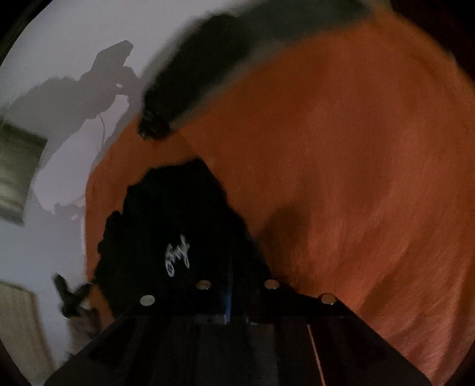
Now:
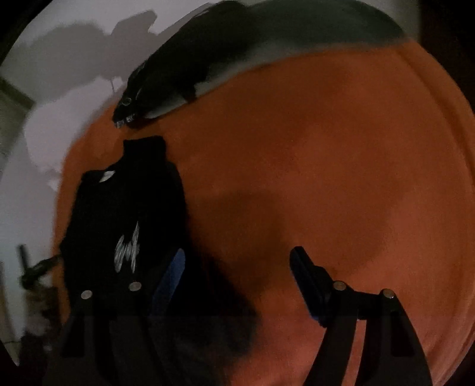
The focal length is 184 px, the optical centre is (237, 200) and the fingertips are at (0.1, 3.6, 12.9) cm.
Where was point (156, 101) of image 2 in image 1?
[176, 111]
